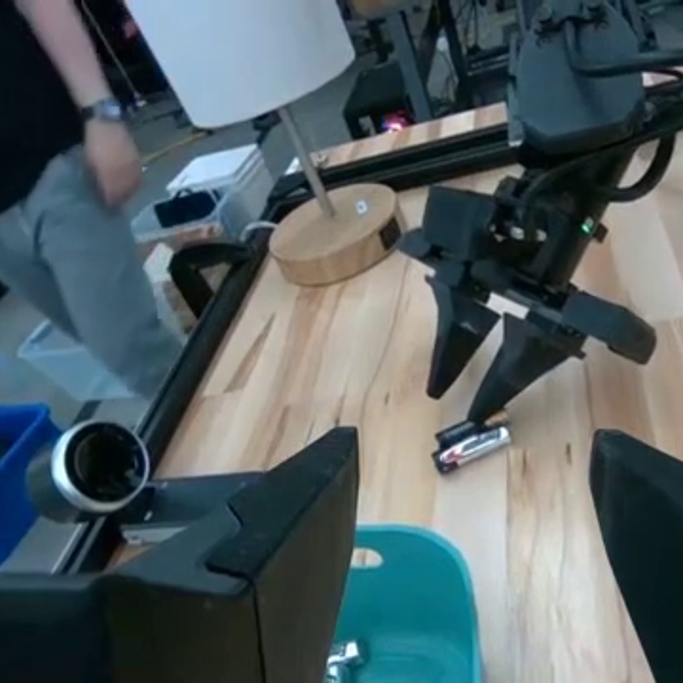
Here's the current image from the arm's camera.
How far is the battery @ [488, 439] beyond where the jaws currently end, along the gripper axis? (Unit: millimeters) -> roughly 241 millimeters
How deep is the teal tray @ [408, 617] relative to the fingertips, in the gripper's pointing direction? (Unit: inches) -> roughly 5.4 inches
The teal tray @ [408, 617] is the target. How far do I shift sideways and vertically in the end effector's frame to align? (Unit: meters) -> left by 0.017 meters, down by 0.167 meters
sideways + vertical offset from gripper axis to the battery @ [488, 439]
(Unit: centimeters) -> right by 3.0 centimeters, down by 12.7 centimeters
